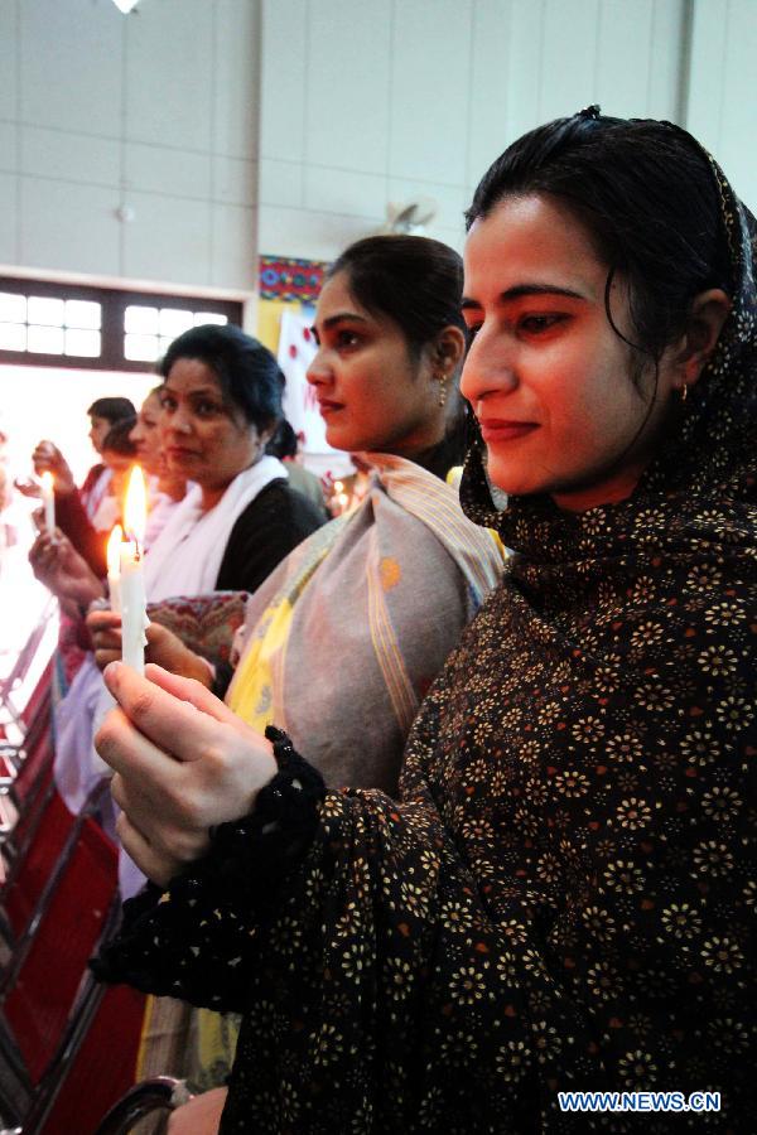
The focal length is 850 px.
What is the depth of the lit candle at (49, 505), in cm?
168.5
